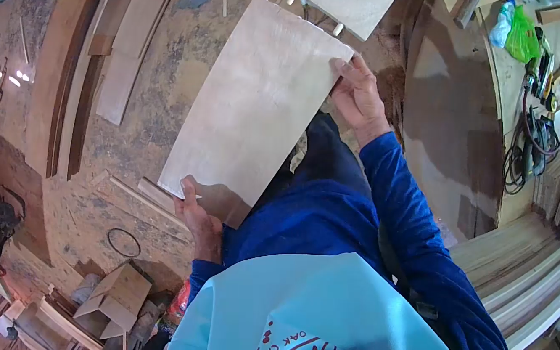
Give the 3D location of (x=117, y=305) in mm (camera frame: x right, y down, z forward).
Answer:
(-1078, 907, 1343)

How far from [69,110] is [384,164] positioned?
1624 millimetres

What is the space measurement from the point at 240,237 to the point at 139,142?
1.205 m

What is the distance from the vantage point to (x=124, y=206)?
5.148 ft

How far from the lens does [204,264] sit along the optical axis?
461mm

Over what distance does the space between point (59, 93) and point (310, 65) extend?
1.442 meters

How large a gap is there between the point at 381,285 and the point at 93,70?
64.00 inches

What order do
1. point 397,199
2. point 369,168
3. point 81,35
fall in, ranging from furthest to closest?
1. point 81,35
2. point 369,168
3. point 397,199

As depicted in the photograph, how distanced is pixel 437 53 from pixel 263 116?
2.457 feet

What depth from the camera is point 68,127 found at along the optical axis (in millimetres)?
1170

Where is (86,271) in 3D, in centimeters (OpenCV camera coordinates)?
(-192.9, 100.2, 193.6)

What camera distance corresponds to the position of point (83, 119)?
4.083 feet

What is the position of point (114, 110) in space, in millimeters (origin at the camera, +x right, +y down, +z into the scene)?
(-965, -382, 1267)

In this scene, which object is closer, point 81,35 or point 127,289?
point 81,35

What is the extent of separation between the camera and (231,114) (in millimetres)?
449

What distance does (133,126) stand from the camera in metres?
1.318

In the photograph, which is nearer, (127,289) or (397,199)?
(397,199)

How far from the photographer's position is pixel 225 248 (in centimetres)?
49.4

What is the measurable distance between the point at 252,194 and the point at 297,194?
89 millimetres

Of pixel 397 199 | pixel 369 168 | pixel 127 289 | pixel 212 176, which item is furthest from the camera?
pixel 127 289

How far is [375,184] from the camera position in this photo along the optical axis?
1.332 feet

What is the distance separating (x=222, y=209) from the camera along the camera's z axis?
523mm

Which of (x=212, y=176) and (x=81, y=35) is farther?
(x=81, y=35)
